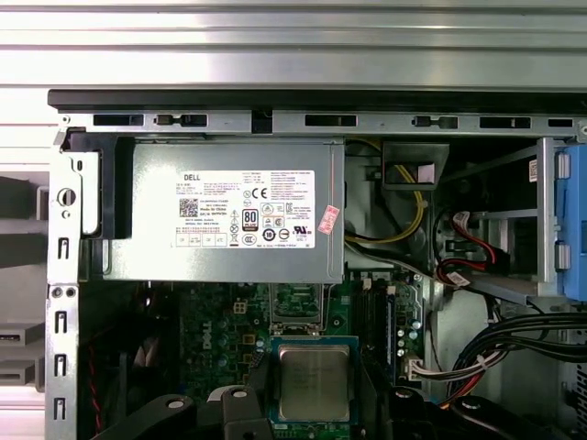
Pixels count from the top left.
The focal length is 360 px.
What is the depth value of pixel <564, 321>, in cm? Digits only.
25.5

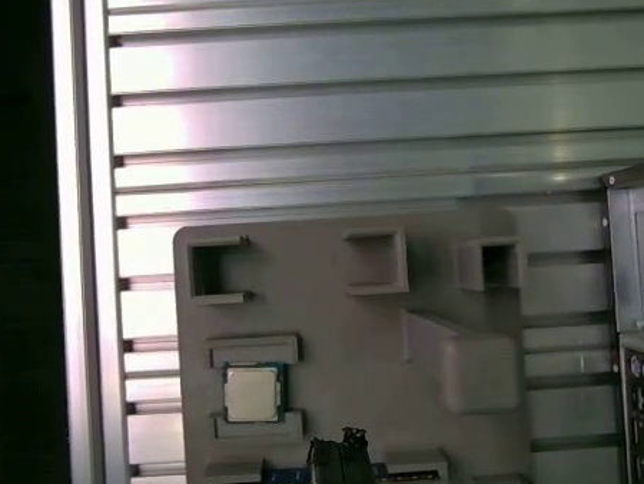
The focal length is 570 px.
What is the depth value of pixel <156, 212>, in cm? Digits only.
36.6

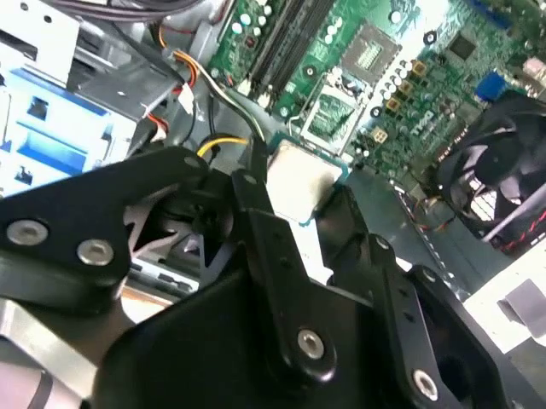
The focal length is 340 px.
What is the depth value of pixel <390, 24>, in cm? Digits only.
28.2

